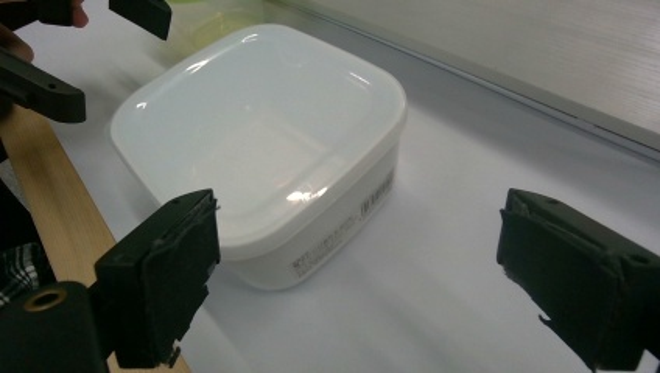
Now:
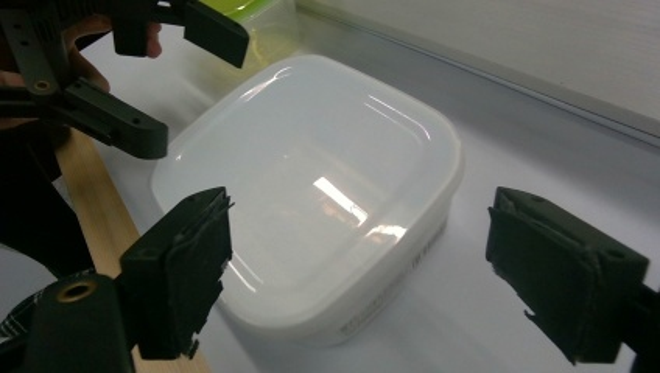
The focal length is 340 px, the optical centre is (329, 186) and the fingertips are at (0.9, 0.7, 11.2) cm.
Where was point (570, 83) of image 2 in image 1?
[505, 69]
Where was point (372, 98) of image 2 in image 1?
[327, 61]
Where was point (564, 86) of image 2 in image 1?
[499, 70]
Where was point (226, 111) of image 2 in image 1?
[182, 74]
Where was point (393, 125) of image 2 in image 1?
[344, 81]
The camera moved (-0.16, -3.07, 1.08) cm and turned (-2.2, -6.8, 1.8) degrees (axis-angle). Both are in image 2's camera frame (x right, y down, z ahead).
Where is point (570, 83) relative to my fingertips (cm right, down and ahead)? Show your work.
Match in image 1: (505, 69)
Lens distortion: small
Corrected for the turn = (505, 69) rotated by (2.2, 6.8, -1.8) degrees = (559, 38)
Disparity in y = 38 - 83 = -45 px
Pixels from centre = 38 - 186 = -148 px
Depth = (focal length * move down - pixels from centre * move ahead) / disparity = (340 * (-3.07) - (-148) * 1.08) / (-45) = (-1043.8 - (-159.84)) / (-45) = -883.96 / (-45) = 19.6 cm
Right of the camera ~ 14.1 cm
Down from the camera ~ -6.0 cm
Offset = (right, down, depth) - fingertips = (14.1, -6.0, 19.6) - (0.9, 0.7, 11.2) = (13.2, -6.7, 8.4) cm
Between the fingers? no
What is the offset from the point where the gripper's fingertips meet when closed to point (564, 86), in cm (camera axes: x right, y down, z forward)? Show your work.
Match in image 1: (499, 70)
Lens distortion: small
Corrected for the turn = (499, 70) rotated by (2.2, 6.8, -1.8) degrees = (552, 40)
Disparity in y = 40 - 86 = -46 px
Pixels from centre = 40 - 186 = -146 px
Depth = (focal length * move down - pixels from centre * move ahead) / disparity = (340 * (-3.07) - (-146) * 1.08) / (-46) = (-1043.8 - (-157.68)) / (-46) = -886.12 / (-46) = 19.3 cm
Right of the camera = (x - centre x) * depth / focal length = (564 - 329) * 19.3 / 340 = 13.3 cm
Down from the camera = (y - centre y) * depth / focal length = (86 - 186) * 19.3 / 340 = -5.7 cm
Offset = (right, down, depth) - fingertips = (13.3, -5.7, 19.3) - (0.9, 0.7, 11.2) = (12.4, -6.4, 8.1) cm
Between the fingers? no
